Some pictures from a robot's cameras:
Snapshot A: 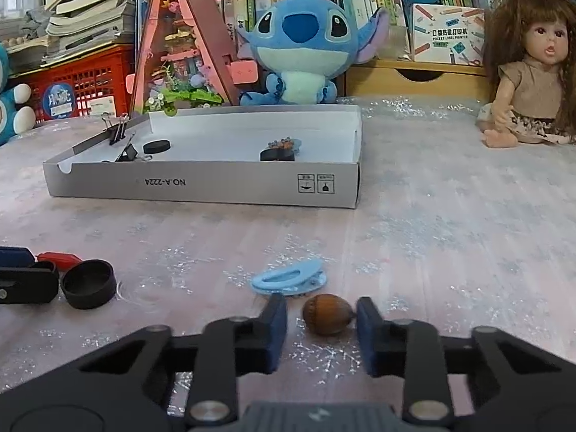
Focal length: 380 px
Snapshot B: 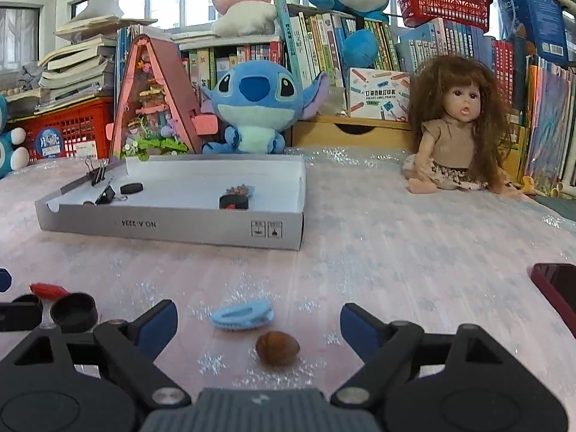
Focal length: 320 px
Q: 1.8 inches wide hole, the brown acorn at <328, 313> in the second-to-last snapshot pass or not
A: yes
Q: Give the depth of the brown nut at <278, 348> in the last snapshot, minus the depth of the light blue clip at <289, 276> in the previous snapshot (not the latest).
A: -1.3 inches
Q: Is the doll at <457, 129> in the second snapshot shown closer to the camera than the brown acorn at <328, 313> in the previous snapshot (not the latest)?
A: no
